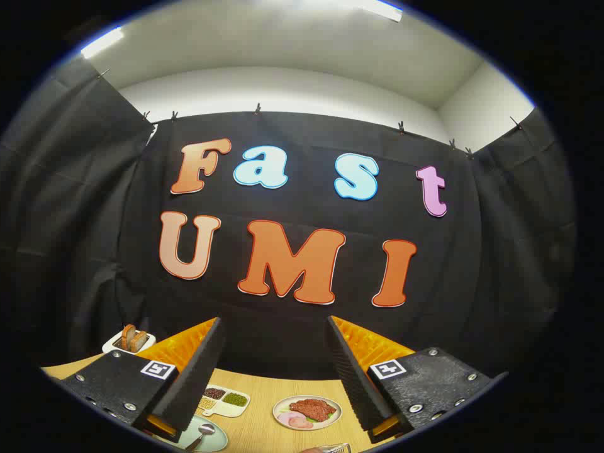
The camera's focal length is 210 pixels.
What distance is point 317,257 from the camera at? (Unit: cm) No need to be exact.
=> 73 cm
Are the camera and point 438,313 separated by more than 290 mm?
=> yes
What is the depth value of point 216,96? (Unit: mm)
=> 1044 mm
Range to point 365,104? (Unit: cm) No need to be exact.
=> 109 cm
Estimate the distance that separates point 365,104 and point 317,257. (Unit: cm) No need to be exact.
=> 118 cm
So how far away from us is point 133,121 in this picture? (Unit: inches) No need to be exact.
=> 28 in
